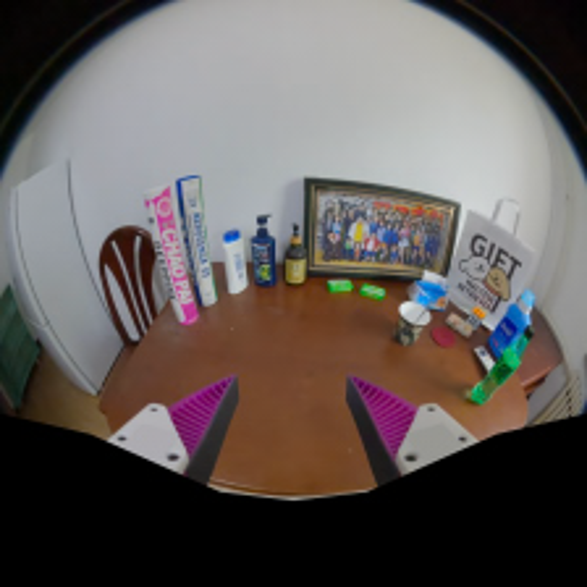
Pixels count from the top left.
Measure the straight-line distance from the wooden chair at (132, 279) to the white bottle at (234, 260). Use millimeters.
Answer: 550
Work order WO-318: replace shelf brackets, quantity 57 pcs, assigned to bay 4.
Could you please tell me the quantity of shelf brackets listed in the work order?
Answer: 57 pcs
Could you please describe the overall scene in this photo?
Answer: A two-fingered gripper reaches over a brown table against a plain pale wall. Along the far side of the table are tall tubes, several bottles, a framed picture and a gift bag, with a cup and some small items nearby. A wooden chair and a tall white piece of furniture are on the left.
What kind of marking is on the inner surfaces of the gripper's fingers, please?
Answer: Ridged lines
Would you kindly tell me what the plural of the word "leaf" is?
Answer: The plural of "leaf" is "leaves".
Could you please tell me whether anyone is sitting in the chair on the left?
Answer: No, the chair is empty.
